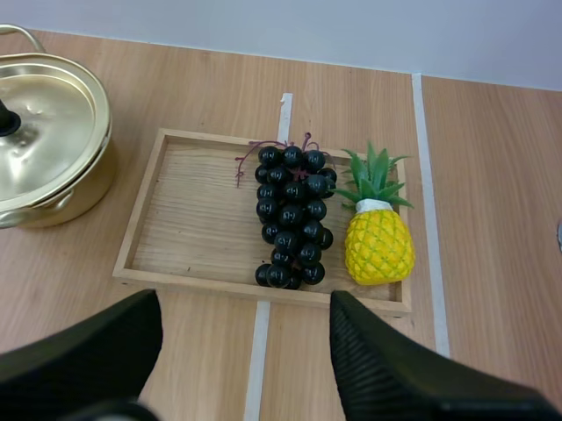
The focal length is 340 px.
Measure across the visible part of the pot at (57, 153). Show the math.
Real size ≈ 15.7 cm
Opposite edges: (58, 57), (58, 223)
Apparent size = 223 - 57 = 166 px
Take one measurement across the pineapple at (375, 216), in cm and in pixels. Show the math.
Real size ≈ 11.2 cm
Opposite edges: (367, 160), (386, 282)
Apparent size = √((386 - 367)² + (282 - 160)²) = 123 px
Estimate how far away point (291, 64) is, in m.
0.437
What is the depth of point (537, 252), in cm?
35.0
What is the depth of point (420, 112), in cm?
41.6
